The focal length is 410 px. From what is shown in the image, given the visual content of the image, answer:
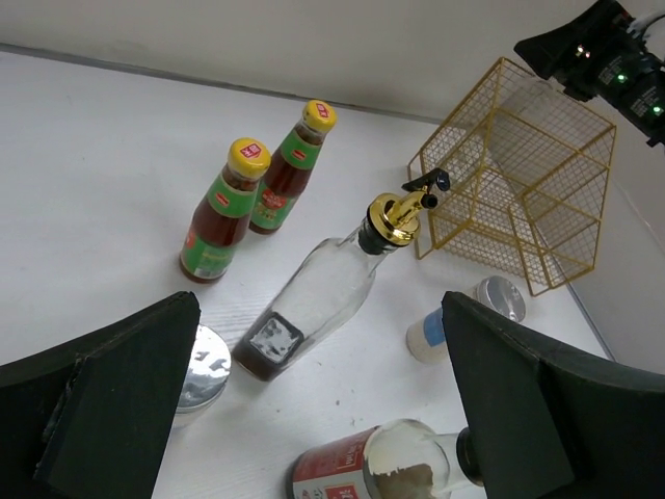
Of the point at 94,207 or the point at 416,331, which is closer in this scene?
the point at 94,207

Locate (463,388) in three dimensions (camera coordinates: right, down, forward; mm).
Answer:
(41, 42, 128)

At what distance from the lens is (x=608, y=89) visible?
0.48 metres

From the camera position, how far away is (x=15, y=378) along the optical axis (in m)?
0.07

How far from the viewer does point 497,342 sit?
4.00 inches

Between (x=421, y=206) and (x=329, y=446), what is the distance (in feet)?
0.76

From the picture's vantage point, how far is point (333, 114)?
1.301 ft

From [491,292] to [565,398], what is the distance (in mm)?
385

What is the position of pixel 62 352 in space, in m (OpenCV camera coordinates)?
(-0.059, 0.021, 0.088)

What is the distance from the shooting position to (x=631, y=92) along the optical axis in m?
0.46

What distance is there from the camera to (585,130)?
0.84 m

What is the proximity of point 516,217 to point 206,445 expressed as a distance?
71.4 centimetres

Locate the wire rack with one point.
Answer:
[520,177]

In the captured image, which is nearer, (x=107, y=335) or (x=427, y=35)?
(x=107, y=335)

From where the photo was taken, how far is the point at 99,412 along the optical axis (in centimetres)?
8.7

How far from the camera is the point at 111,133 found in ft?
1.62

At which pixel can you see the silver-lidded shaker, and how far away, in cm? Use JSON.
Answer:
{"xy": [203, 364], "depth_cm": 26.3}

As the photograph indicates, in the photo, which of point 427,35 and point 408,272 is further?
point 427,35

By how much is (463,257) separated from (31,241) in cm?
59.2
